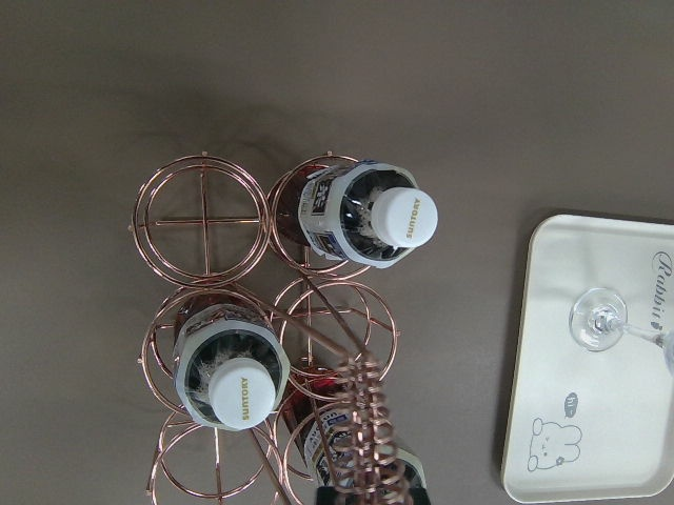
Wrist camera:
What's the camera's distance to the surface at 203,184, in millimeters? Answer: Roughly 429mm
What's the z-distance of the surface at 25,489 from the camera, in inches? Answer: Roughly 16.8in
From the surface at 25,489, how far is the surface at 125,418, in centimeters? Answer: Roughly 10.4cm
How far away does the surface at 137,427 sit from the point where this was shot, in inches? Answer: Roughly 17.4in
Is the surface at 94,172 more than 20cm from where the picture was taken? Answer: Yes
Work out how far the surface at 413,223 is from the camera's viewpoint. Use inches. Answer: Roughly 10.0in
